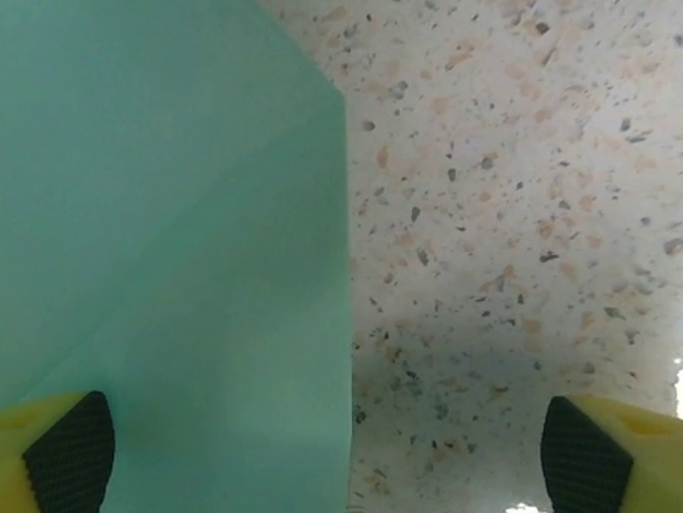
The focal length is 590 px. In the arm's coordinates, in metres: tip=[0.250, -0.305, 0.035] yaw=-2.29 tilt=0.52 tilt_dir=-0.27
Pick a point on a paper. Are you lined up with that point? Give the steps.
Paper: pixel (63, 152)
Going straight down, the gripper lands at: (353, 382)
Offset right in the picture ≈ -0.059 m
Offset up in the picture ≈ 0.046 m
Picture right, in the arm's axes = (cos(yaw), sin(yaw)) = (cos(-2.29), sin(-2.29)) = (-0.659, -0.752)
Picture up, in the arm's axes = (-sin(yaw), cos(yaw)) = (0.752, -0.659)
Move = offset right · picture right + offset up · picture up = -0.059 · (-0.659, -0.752) + 0.046 · (0.752, -0.659) = (0.073, 0.014) m
Target = tip + move = (0.250, -0.305) + (0.073, 0.014) = (0.323, -0.291) m
Length of the move = √(0.073² + 0.014²) = 0.074 m
Lined up (within 0.02 m)? 0.074 ≥ 0.02, so no
